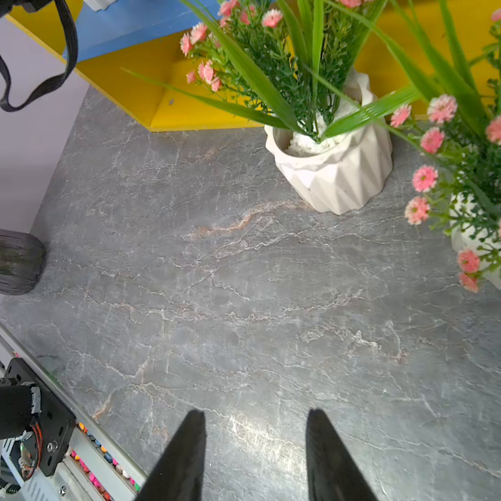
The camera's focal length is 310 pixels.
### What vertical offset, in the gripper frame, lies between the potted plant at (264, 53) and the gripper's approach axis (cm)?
Up: 10.2cm.

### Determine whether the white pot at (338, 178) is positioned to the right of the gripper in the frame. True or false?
True.

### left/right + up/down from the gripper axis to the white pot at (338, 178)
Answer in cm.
Right: 6.3cm, then up: 3.0cm.

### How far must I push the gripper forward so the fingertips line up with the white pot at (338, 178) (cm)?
17.1cm.

